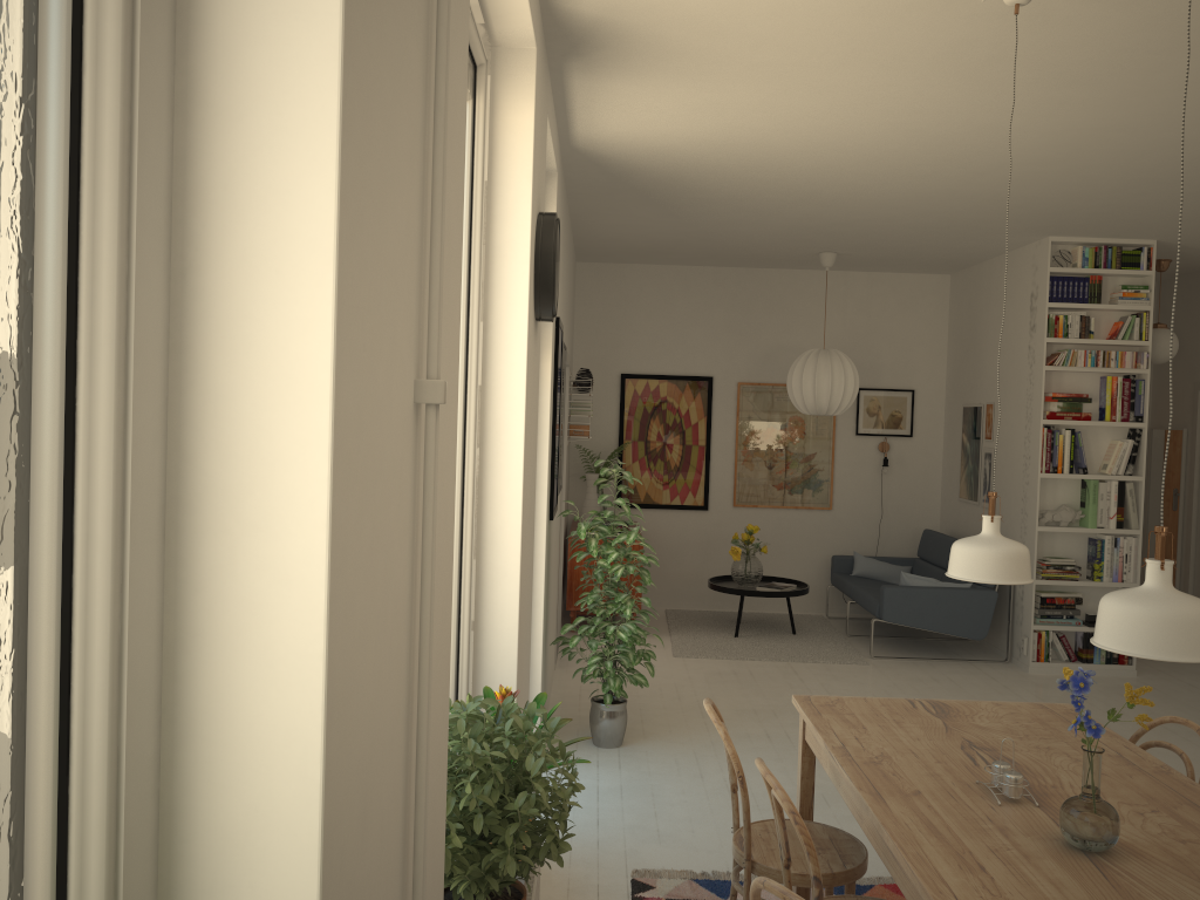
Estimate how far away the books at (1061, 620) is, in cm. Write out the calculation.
Edges: (1034, 620), (1082, 622)
Real size: about 32.9 cm
Size in the image = sqrt((1082 - 1034)^2 + (622 - 620)^2) = 48 px
Focal length: about 1040 px
Depth = focal length * real size / size in the image = 1040 * 32.9 / 48 = 712.8 cm
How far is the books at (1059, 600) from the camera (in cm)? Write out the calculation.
Edges: (1035, 600), (1082, 602)
Real size: about 31.7 cm
Size in the image = sqrt((1082 - 1035)^2 + (602 - 600)^2) = 47 px
Depth = focal length * real size / size in the image = 1040 * 31.7 / 47 = 701.4 cm
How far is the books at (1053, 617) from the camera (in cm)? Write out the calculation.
Edges: (1034, 616), (1077, 616)
Real size: about 29.4 cm
Size in the image = 1077 - 1034 = 43 px
Depth = focal length * real size / size in the image = 1040 * 29.4 / 43 = 711.1 cm
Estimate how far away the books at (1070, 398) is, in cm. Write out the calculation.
Edges: (1044, 397), (1091, 398)
Real size: about 31.6 cm
Size in the image = sqrt((1091 - 1044)^2 + (398 - 397)^2) = 47 px
Depth = focal length * real size / size in the image = 1040 * 31.6 / 47 = 699.2 cm
